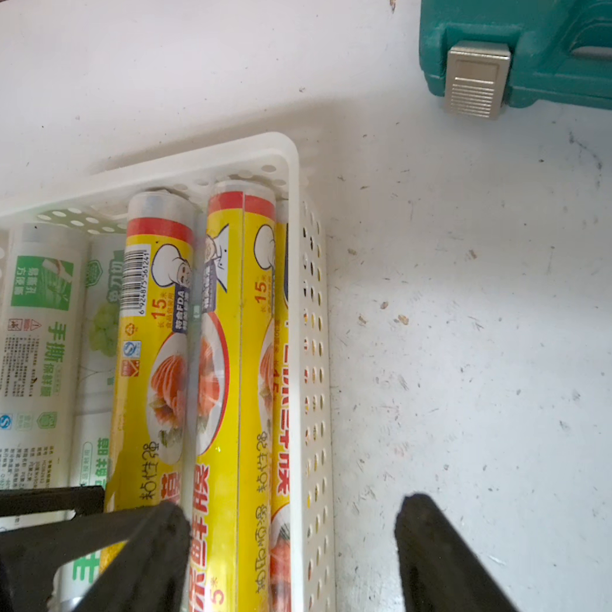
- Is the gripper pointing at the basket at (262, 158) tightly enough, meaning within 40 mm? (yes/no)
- no
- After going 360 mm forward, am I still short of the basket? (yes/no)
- no
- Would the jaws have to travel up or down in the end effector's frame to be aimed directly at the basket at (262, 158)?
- up
